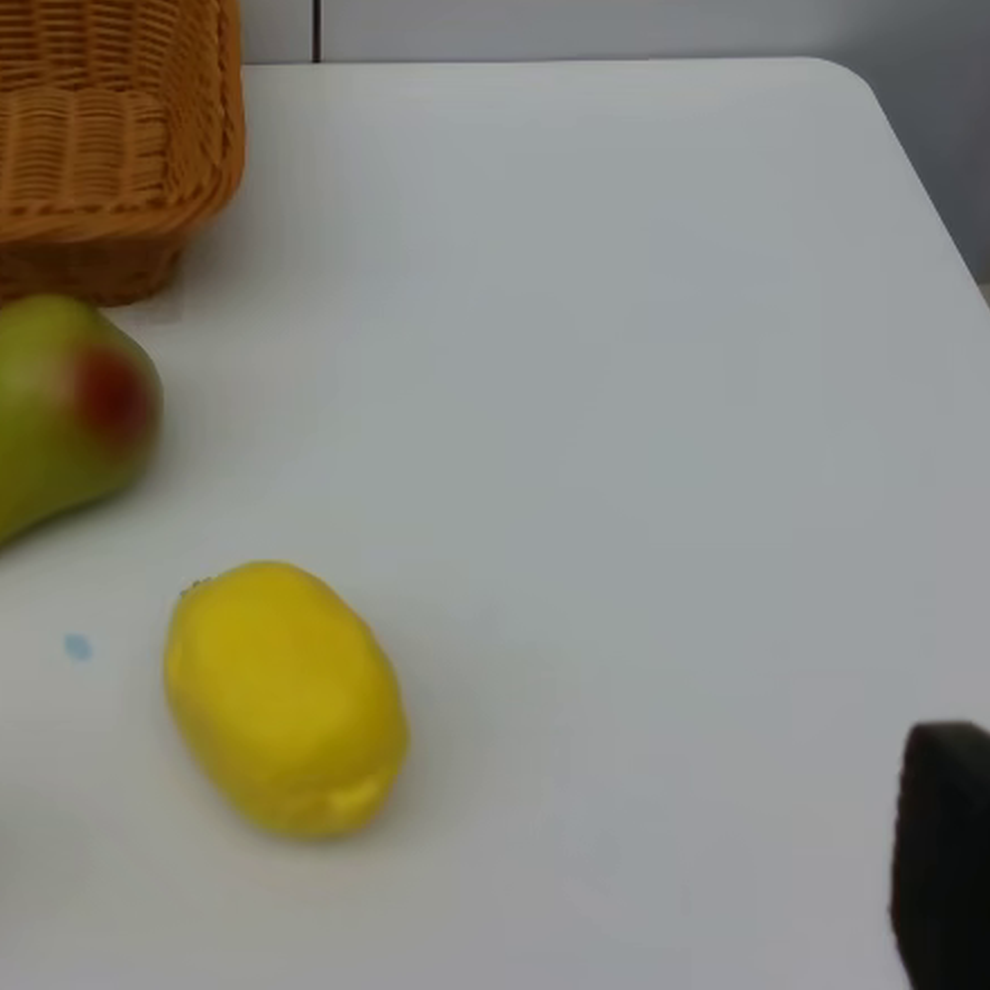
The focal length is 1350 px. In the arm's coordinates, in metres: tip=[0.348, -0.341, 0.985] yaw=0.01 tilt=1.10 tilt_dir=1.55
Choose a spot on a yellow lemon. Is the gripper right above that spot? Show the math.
Yellow lemon: at (288, 694)
Spot straight below the gripper: below the image
Offset right in the image ≈ -0.012 m
Offset up in the image ≈ 0.134 m
Image right, in the arm's axes = (cos(yaw), sin(yaw)) = (cos(0.01), sin(0.01)) = (1.000, 0.010)
Image up, in the arm's axes = (-sin(yaw), cos(yaw)) = (-0.010, 1.000)
Move = offset right × image right + offset up × image up = -0.012 × (1.000, 0.010) + 0.134 × (-0.010, 1.000) = (-0.013, 0.134) m
Target = tip + move = (0.348, -0.341) + (-0.013, 0.134) = (0.335, -0.207) m
Length of the move = √((-0.013)² + 0.134²) = 0.135 m
Lined up (within 0.02 m)? 0.135 ≥ 0.02, so no
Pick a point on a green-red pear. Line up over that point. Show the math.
Green-red pear: at (30, 429)
Spot straight below the gripper: below the image
Offset right in the image ≈ -0.097 m
Offset up in the image ≈ 0.235 m
Image right, in the arm's axes = (cos(yaw), sin(yaw)) = (cos(0.01), sin(0.01)) = (1.000, 0.010)
Image up, in the arm's axes = (-sin(yaw), cos(yaw)) = (-0.010, 1.000)
Move = offset right × image right + offset up × image up = -0.097 × (1.000, 0.010) + 0.235 × (-0.010, 1.000) = (-0.099, 0.234) m
Target = tip + move = (0.348, -0.341) + (-0.099, 0.234) = (0.249, -0.107) m
Length of the move = √((-0.099)² + 0.234²) = 0.254 m
Lined up before moving (within 0.02 m)? 0.254 ≥ 0.02, so no
